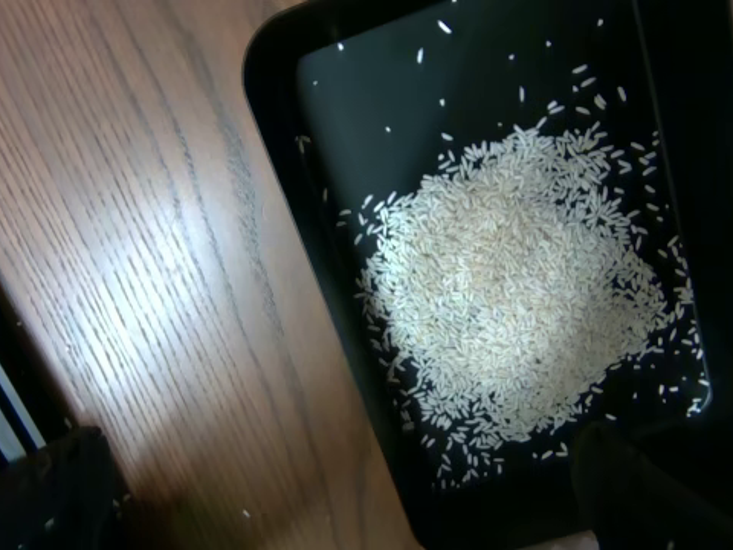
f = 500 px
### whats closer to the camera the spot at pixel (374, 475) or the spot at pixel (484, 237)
The closer one is the spot at pixel (484, 237).

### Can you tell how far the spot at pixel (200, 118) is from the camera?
About 236 mm.

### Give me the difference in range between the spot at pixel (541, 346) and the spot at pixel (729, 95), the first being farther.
Around 55 mm, I think.

